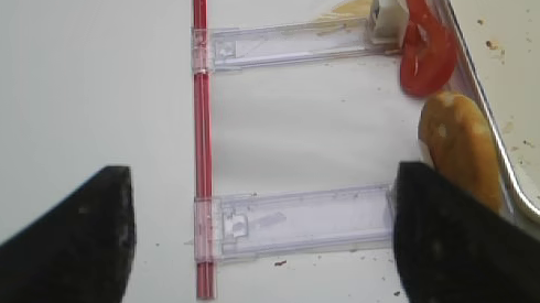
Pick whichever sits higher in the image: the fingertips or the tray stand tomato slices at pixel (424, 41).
The tray stand tomato slices at pixel (424, 41).
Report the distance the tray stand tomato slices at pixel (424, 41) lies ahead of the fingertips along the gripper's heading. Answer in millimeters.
256 millimeters.
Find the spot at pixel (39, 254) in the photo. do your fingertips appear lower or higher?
Higher.
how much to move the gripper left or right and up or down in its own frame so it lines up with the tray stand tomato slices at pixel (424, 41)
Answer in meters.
0.115 meters to the right and 0.044 meters down.
